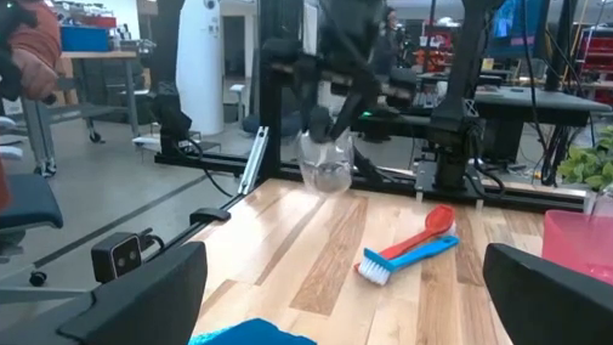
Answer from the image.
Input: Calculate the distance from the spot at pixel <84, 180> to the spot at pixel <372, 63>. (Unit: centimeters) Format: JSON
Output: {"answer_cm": 276.7}
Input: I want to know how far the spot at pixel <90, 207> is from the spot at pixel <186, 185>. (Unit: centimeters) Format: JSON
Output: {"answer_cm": 60.2}
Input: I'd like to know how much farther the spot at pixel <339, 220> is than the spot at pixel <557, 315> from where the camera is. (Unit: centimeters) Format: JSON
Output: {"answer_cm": 55.8}
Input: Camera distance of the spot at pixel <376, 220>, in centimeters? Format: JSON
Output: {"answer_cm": 64.0}
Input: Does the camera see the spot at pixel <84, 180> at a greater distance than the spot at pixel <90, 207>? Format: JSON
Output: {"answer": true}
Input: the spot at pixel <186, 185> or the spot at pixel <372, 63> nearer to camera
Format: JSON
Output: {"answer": "spot at pixel <372, 63>"}
